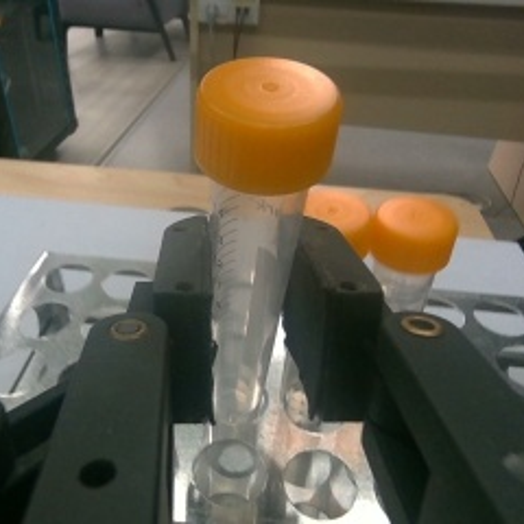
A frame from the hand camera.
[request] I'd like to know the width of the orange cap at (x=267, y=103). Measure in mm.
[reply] About 17 mm, judging by the image.
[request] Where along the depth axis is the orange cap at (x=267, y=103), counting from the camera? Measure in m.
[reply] 0.055 m or so.
